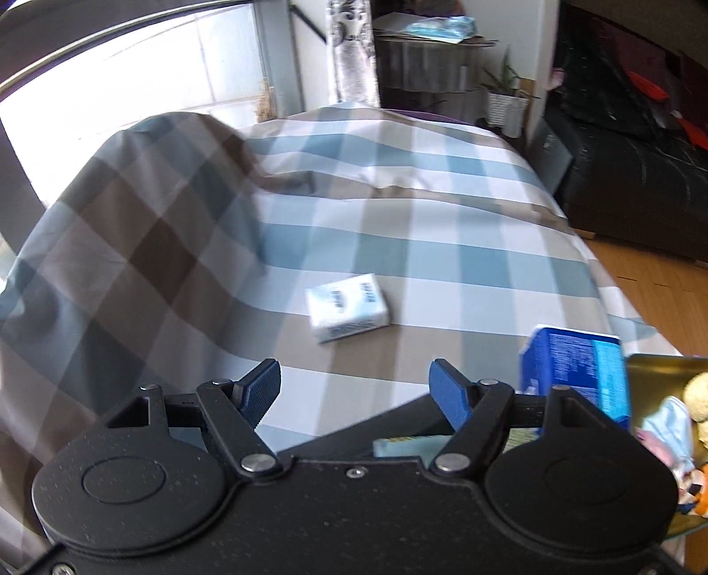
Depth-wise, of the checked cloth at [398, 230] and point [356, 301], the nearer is point [356, 301].
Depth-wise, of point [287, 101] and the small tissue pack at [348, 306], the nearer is the small tissue pack at [348, 306].
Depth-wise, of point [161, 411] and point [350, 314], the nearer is point [161, 411].
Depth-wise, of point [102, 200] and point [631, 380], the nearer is point [102, 200].
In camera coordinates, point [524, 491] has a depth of 0.05 m.
